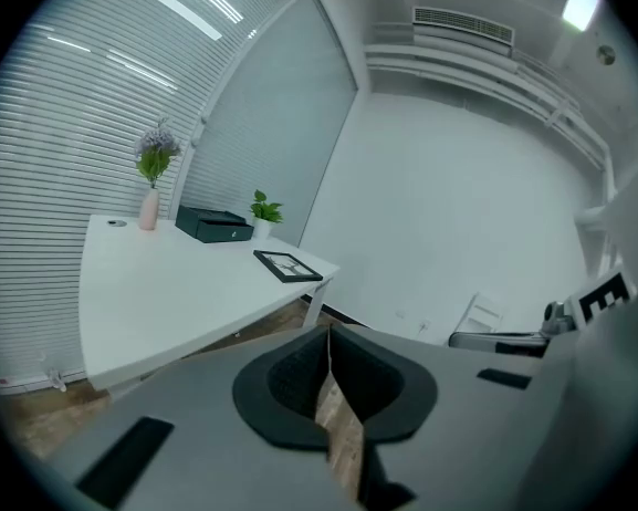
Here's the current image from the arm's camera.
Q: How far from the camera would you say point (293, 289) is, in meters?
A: about 0.400 m
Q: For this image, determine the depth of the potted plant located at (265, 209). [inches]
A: about 29.5 in
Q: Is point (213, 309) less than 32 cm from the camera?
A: yes
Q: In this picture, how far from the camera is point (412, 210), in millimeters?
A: about 1289 mm
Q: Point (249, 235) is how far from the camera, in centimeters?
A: about 65.4 cm
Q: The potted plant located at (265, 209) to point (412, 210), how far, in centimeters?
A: about 120.6 cm
